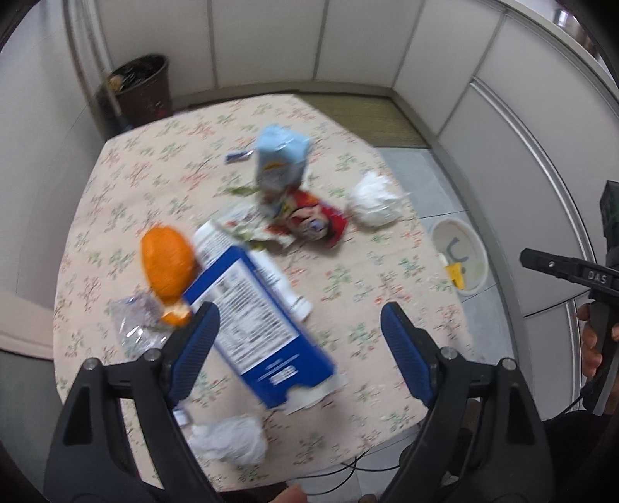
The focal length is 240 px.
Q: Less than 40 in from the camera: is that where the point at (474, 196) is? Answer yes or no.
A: Yes
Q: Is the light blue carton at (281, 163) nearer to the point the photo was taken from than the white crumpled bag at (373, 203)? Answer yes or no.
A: Yes
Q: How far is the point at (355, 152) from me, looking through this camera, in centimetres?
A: 40.0 cm
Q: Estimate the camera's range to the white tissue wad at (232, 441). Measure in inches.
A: 6.4 in
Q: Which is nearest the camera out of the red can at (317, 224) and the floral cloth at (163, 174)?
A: The red can
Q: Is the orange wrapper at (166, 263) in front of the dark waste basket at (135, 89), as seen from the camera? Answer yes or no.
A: Yes
